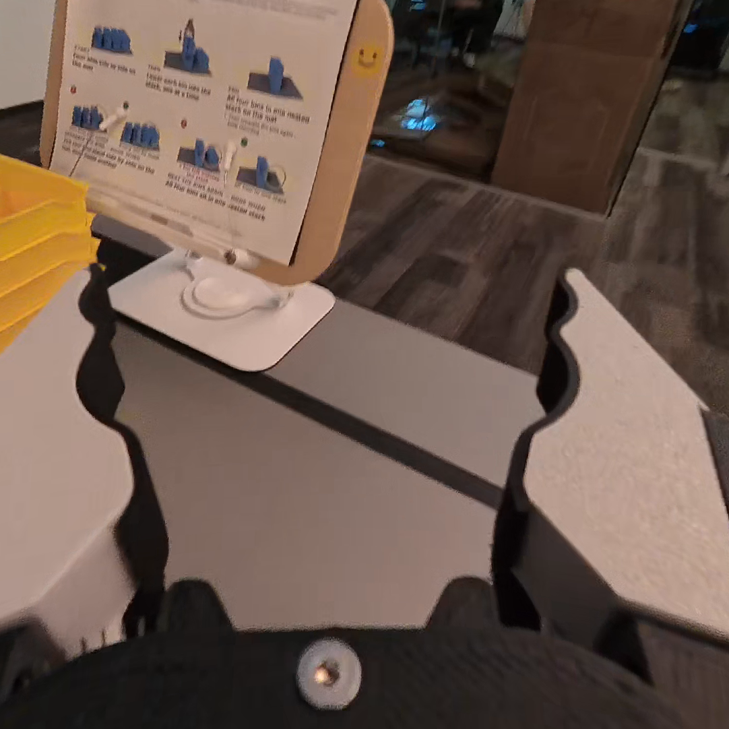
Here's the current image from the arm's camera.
Tell me the distance from the viewpoint to pixel (715, 541). Use cm.
7.1 centimetres.
closest to cam between pixel (320, 435) and pixel (62, 260)?
Pixel (62, 260).
Measure how far pixel (715, 541) and pixel (479, 387) are from each other. Use cm.
49.2 centimetres.
is pixel (345, 317) behind pixel (476, 308) depth-wise
No.
How far away does pixel (182, 323) sit from the point where this was shot, in cm?
57.0 centimetres.
For this image, is pixel (479, 387) less than 30 centimetres away from the camera?
No.
